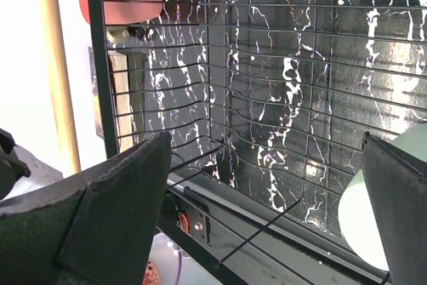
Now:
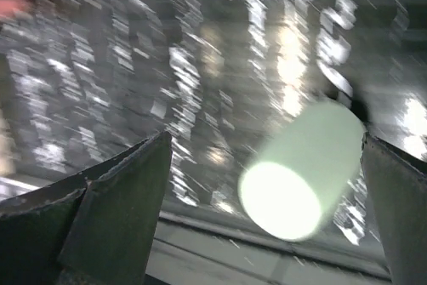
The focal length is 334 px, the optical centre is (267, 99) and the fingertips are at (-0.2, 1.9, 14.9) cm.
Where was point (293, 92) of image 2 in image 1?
[406, 113]
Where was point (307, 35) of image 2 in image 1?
out of view
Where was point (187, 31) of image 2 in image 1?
[303, 43]
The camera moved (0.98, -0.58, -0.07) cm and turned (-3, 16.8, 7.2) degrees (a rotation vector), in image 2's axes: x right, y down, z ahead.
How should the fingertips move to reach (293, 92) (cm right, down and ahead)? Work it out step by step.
In image 1: (406, 113)
Lens distortion: small
Without the rotation = (406, 113) rotated by (3, -16.8, -7.2) degrees = (301, 85)
Parallax in x = 301 - 293 = 8 px, too small to triangulate
Depth: about 32.8 cm
Right of the camera = (x - centre x) * depth / focal length = (293 - 267) * 32.8 / 334 = 2.6 cm
Down from the camera = (y - centre y) * depth / focal length = (92 - 99) * 32.8 / 334 = -0.7 cm
Offset = (right, down, depth) - fingertips = (2.6, -0.7, 32.8) - (-0.2, 1.9, 14.9) = (2.8, -2.6, 17.9) cm
Between the fingers? no
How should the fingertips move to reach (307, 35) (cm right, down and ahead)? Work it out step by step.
In image 1: out of view, so can't triangulate
Depth: about 30.7 cm
Right of the camera = (x - centre x) * depth / focal length = (307 - 267) * 30.7 / 334 = 3.7 cm
Down from the camera = (y - centre y) * depth / focal length = (35 - 99) * 30.7 / 334 = -5.9 cm
Offset = (right, down, depth) - fingertips = (3.7, -5.9, 30.7) - (-0.2, 1.9, 14.9) = (3.9, -7.8, 15.8) cm
Between the fingers? no
